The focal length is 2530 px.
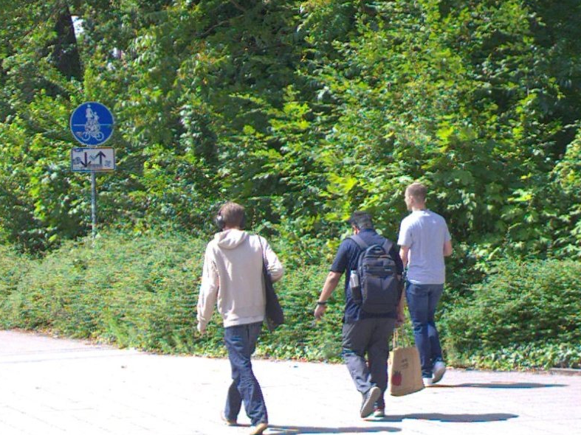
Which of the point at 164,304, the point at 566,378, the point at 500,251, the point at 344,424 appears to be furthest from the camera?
the point at 164,304

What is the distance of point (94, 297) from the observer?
3235 centimetres

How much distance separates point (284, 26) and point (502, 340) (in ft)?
23.1

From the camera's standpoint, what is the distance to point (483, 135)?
2514 cm

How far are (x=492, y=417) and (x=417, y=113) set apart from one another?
7089 millimetres

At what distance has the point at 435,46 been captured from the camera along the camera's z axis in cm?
2527

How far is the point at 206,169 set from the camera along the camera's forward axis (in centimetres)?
3092

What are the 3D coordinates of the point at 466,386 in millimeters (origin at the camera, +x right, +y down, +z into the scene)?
(1575, 1505, 22608)

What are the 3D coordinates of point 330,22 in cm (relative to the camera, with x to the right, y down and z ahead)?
(44, -216, 2828)

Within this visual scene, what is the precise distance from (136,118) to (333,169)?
18.2ft

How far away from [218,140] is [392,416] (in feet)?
42.1

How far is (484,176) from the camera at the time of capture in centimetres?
2503

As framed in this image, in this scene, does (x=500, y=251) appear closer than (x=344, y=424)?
No

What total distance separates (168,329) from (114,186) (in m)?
8.15

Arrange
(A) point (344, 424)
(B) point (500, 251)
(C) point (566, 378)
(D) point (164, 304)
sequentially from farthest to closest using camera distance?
(D) point (164, 304) > (B) point (500, 251) > (C) point (566, 378) > (A) point (344, 424)

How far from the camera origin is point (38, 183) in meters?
39.1

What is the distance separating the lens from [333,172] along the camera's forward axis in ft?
93.7

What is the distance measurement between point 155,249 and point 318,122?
3952 mm

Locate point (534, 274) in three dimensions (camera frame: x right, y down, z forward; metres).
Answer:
(2.37, 0.55, 24.50)

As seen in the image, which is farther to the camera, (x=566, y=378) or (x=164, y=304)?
(x=164, y=304)

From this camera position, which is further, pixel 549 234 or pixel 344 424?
pixel 549 234

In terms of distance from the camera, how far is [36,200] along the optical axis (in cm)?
3953

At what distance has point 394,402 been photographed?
1986 centimetres
